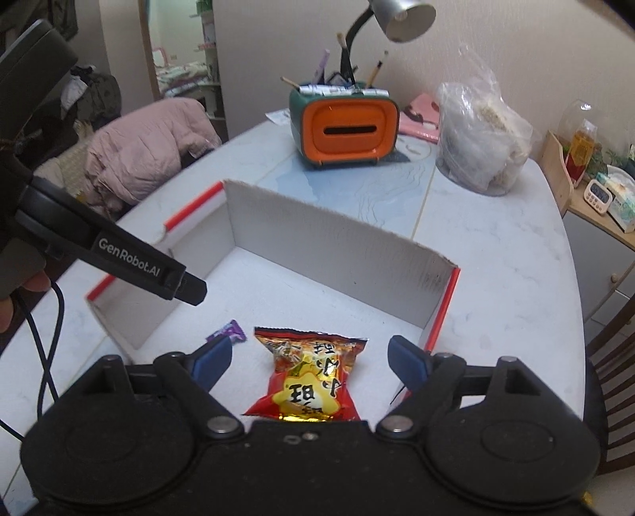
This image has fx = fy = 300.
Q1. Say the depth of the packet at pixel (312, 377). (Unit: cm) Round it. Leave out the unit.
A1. 22

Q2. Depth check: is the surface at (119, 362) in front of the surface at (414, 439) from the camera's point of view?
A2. No.

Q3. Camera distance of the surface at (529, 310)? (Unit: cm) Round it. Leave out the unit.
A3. 32

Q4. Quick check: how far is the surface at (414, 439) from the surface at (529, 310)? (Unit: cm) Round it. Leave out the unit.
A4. 39

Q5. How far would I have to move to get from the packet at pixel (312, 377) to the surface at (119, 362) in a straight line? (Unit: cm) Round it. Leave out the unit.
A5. 17

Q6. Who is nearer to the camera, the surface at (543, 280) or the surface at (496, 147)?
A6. surface at (543, 280)

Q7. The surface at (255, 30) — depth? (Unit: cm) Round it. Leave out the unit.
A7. 81

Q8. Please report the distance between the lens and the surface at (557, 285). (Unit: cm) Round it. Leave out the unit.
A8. 35

